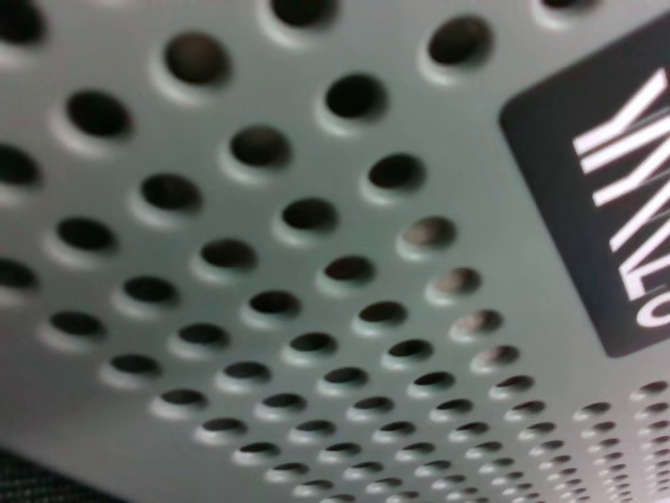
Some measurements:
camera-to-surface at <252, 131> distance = 63 millimeters
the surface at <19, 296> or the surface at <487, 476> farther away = The surface at <487, 476>
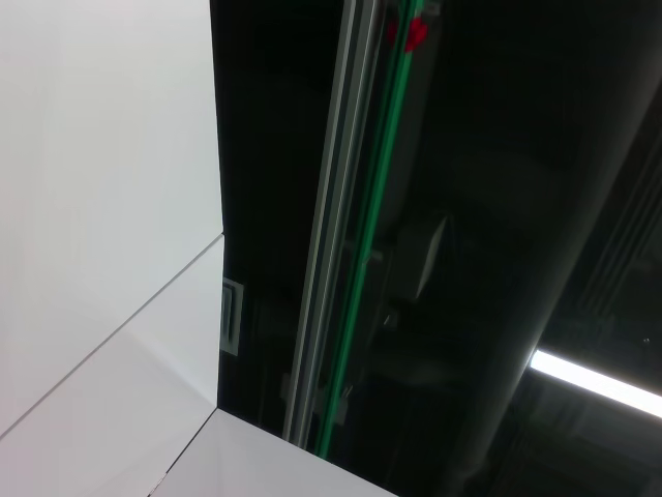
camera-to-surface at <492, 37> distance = 1846 millimeters
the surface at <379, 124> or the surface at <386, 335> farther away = The surface at <386, 335>
